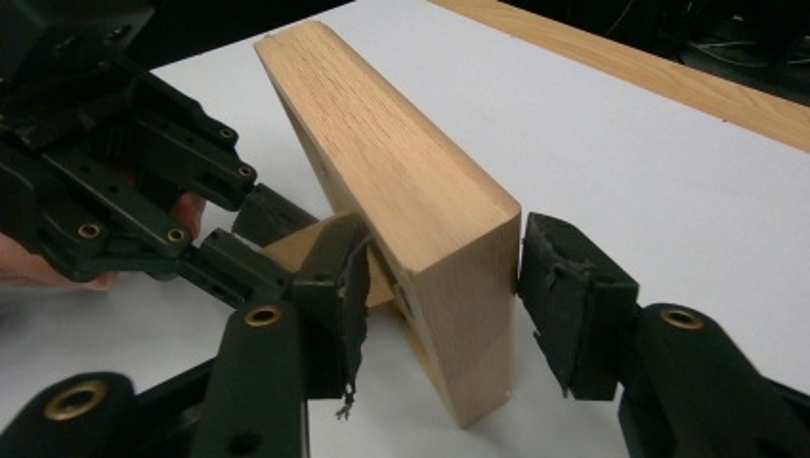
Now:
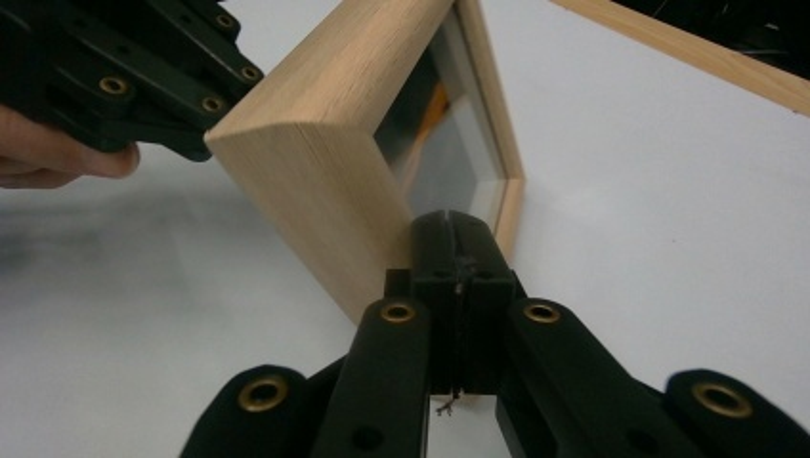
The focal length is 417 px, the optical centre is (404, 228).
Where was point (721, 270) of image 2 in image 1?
[652, 284]
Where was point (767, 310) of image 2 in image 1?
hidden
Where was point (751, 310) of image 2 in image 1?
hidden
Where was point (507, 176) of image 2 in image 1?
hidden
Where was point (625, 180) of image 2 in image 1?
[564, 203]
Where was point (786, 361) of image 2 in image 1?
hidden
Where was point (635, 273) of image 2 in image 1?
hidden
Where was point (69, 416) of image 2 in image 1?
out of view
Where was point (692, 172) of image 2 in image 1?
[628, 190]
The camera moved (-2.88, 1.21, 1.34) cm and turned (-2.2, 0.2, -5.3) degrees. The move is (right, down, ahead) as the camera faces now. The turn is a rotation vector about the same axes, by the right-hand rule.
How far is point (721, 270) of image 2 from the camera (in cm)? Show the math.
Match in image 1: (652, 284)
Lens distortion: small
With the camera's turn undone = (652, 284) rotated by (2.2, -0.2, 5.3) degrees = (643, 290)
Shift in x = 643 - 721 = -78 px
Pixels from centre = 643 - 404 = 239 px
Depth = (focal length * move right - pixels from centre * move ahead) / shift = (417 * (-2.88) - 239 * 1.34) / (-78) = (-1200.96 - 320.26) / (-78) = -1521.22 / (-78) = 19.5 cm
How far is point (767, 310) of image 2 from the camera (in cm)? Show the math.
Match in image 1: hidden, so can't triangulate
Depth by eye ~ 18.0 cm
